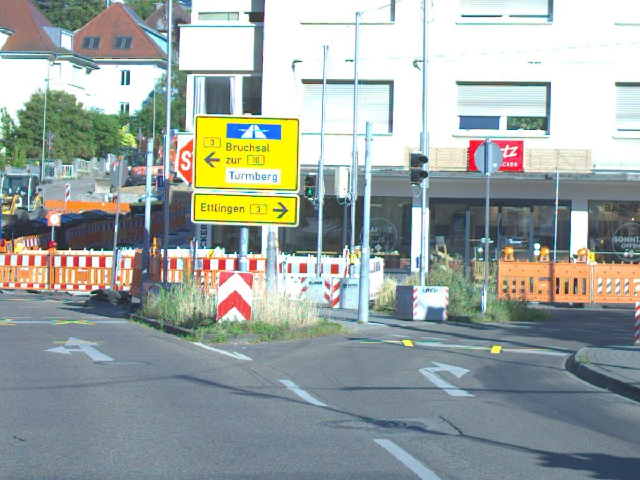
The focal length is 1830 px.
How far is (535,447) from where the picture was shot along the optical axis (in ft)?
44.6

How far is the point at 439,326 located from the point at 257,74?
68.8 feet

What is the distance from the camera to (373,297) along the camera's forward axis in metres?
36.9

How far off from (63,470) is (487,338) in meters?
16.8

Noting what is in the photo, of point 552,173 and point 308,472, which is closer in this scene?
point 308,472

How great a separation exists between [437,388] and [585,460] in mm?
6308

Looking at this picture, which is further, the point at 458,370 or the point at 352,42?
the point at 352,42

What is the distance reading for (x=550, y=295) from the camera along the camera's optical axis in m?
42.3

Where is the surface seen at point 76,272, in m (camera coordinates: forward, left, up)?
(46.01, 6.15, -0.81)

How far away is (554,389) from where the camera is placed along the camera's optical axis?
64.0ft

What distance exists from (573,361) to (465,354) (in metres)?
1.57

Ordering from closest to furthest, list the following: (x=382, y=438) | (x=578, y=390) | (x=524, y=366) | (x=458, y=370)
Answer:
(x=382, y=438) → (x=578, y=390) → (x=458, y=370) → (x=524, y=366)

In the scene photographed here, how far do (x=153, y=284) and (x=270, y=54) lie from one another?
47.5 ft

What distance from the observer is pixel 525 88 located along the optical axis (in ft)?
160

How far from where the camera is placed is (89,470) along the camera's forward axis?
11869 mm

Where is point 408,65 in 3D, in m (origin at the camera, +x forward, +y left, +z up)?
(49.22, -2.39, 4.65)

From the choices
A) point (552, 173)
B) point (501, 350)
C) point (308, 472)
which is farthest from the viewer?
point (552, 173)

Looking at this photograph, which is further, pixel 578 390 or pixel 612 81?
pixel 612 81

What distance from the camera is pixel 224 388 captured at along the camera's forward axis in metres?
18.7

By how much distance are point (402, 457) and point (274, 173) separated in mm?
16587

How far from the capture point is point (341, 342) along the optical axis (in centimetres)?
2673

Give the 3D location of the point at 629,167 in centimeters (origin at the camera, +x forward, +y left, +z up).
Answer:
(4809, -813, 188)

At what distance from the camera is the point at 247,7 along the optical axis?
50973 mm
